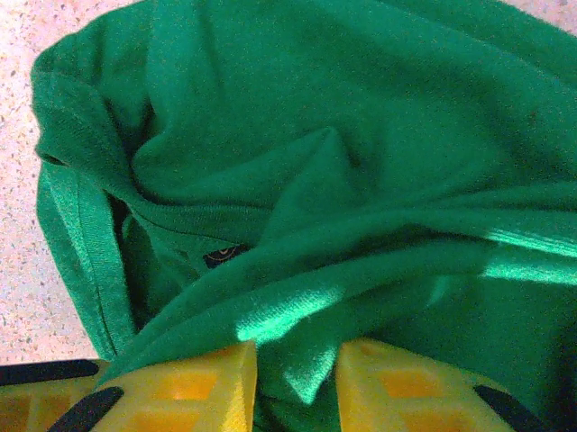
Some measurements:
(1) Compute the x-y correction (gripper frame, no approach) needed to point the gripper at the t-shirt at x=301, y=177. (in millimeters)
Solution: 2 mm to the right / 36 mm up
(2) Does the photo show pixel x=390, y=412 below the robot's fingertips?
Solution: yes
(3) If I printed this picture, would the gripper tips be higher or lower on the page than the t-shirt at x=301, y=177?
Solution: lower
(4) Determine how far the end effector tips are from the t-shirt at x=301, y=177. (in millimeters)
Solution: 49 mm
